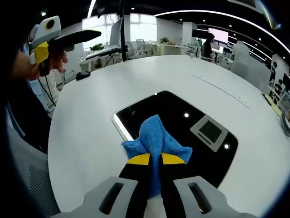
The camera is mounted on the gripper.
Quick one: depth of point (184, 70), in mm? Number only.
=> 421
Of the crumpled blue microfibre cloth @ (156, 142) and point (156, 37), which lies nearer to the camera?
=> crumpled blue microfibre cloth @ (156, 142)
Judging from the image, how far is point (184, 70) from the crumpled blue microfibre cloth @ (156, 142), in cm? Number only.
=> 41.8
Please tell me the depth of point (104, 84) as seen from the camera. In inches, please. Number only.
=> 12.7
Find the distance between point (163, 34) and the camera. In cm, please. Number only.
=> 406.3
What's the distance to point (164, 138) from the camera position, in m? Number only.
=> 0.125
